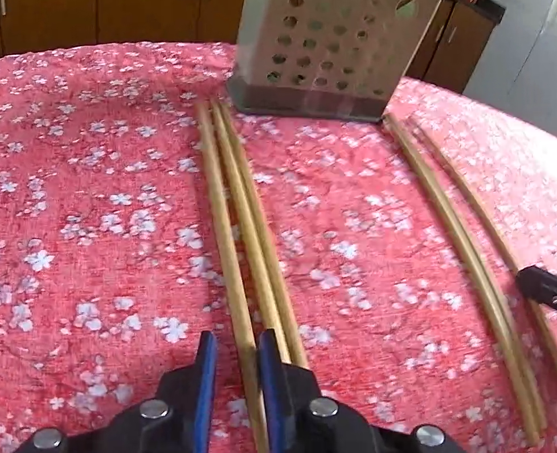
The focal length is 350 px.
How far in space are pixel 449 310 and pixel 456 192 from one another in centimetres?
11.8

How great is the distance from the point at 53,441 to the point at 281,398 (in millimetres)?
56

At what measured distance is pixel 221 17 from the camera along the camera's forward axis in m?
1.154

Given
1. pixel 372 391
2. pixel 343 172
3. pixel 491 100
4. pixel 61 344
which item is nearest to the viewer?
pixel 61 344

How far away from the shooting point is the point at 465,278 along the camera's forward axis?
189 mm

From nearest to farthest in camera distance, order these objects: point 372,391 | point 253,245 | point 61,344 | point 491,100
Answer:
1. point 61,344
2. point 372,391
3. point 253,245
4. point 491,100

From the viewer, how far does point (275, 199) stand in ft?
0.619

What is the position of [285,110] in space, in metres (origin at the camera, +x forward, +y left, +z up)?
(0.249, -0.006, 0.085)

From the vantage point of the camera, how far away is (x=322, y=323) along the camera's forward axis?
0.145 m

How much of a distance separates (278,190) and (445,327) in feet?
0.382

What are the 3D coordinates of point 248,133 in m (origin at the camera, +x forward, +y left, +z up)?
(0.226, 0.019, 0.062)

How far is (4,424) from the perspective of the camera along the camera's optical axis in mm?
80

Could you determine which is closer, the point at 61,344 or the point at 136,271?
the point at 61,344

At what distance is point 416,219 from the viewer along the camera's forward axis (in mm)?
211

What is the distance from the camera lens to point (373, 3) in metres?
0.195

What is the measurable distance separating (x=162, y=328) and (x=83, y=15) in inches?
51.34

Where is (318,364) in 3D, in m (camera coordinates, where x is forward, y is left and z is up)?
(0.132, -0.017, -0.055)

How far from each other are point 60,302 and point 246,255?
85mm

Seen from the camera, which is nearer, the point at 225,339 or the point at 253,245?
the point at 225,339

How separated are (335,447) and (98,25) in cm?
137.8

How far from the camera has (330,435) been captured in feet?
0.217

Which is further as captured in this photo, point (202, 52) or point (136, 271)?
point (202, 52)

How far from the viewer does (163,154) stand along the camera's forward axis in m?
0.192
